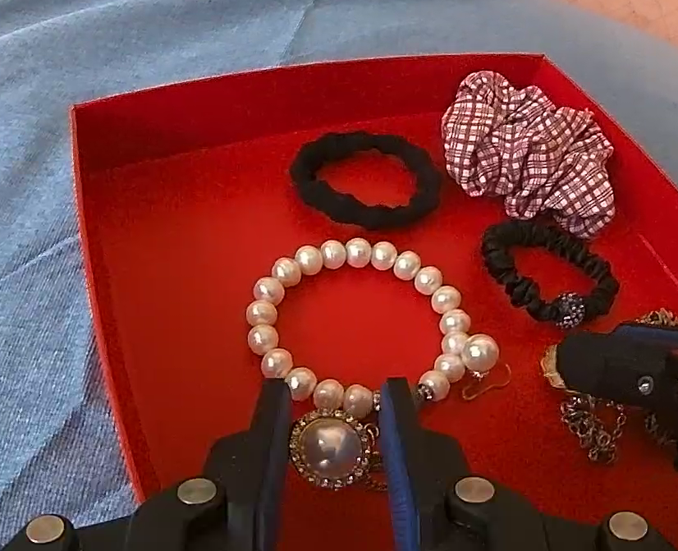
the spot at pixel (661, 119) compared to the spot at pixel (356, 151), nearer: The spot at pixel (356, 151).
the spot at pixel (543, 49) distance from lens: 32.5 cm.
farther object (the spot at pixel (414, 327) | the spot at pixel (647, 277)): The spot at pixel (647, 277).
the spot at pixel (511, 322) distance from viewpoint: 17.5 cm.
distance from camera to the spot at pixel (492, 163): 19.5 cm.
